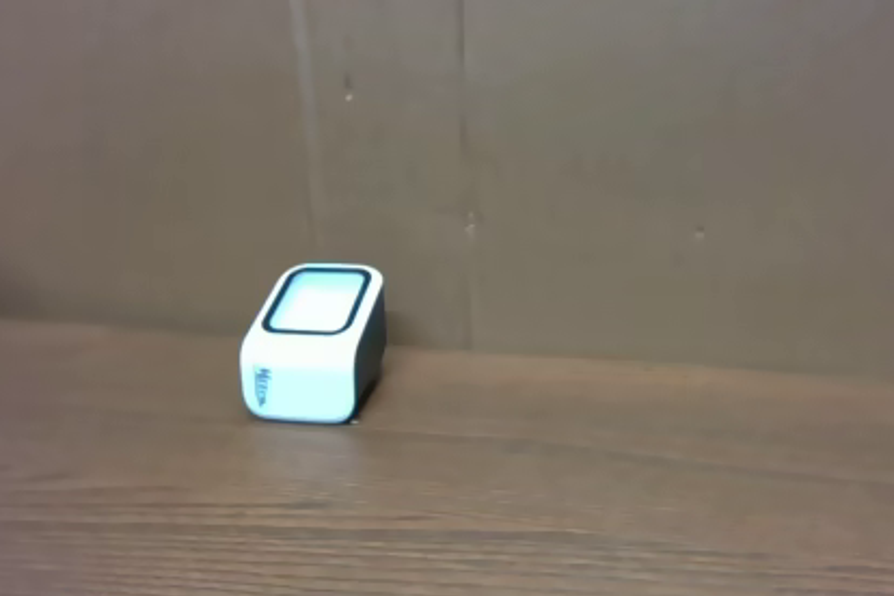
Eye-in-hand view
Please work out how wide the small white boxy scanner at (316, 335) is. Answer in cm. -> 11.1 cm
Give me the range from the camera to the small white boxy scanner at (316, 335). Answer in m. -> 0.521 m
